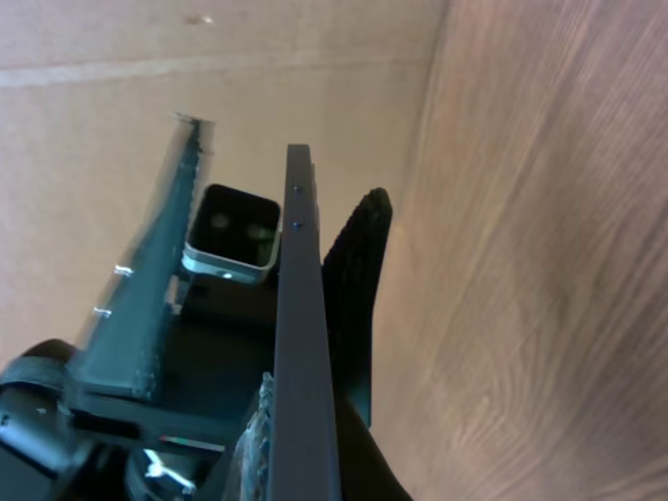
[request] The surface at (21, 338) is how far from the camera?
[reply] Looks like 56.5 centimeters.
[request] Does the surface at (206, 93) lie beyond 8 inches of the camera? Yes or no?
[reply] Yes.
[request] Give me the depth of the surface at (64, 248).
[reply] About 48.5 centimeters from the camera.
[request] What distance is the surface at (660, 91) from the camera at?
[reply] Around 25.8 centimeters.
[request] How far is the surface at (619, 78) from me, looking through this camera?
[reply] Close to 27.8 centimeters.
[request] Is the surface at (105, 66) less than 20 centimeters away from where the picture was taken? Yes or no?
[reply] No.
